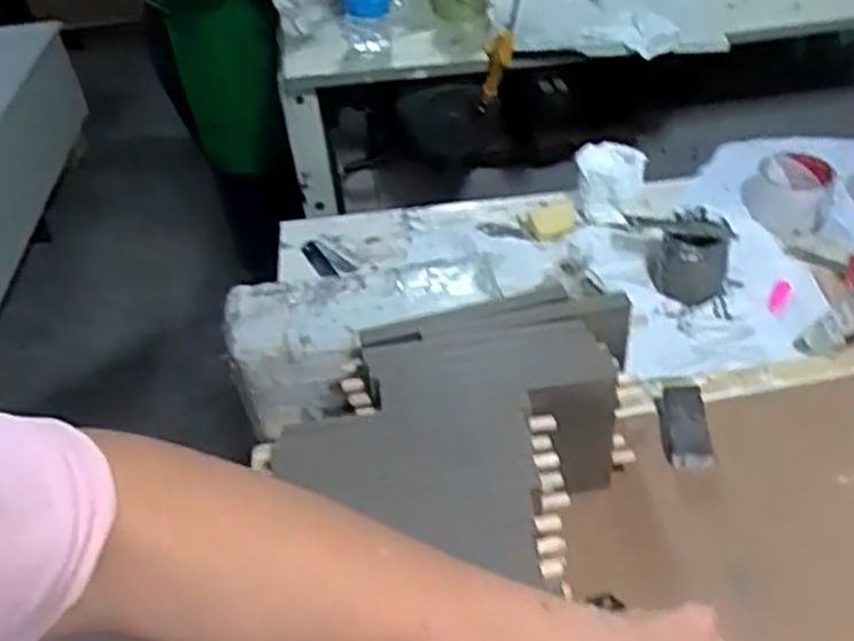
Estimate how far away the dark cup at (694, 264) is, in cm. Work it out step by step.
Edge pixels: (648, 268), (727, 268)
Physical span ≈ 7.6 cm
Span in the image = 727 - 648 = 79 px
Focal length ≈ 870 px
Distance = focal length × physical span / span in the image = 870 × 7.6 / 79 = 83.7 cm
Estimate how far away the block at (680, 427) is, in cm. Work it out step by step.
Edge pixels: (676, 386), (692, 469)
Physical span ≈ 6.5 cm
Span in the image = √((692 - 676)² + (469 - 386)²) = 85 px
Distance = focal length × physical span / span in the image = 870 × 6.5 / 85 = 66.5 cm
